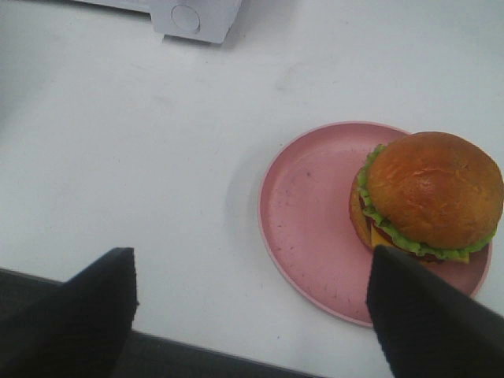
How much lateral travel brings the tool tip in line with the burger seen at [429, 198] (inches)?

5.1 inches right

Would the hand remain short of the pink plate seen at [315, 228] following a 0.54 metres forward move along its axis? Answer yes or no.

no

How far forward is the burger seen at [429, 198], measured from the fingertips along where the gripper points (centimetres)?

15.4 centimetres

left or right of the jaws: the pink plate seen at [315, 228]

right

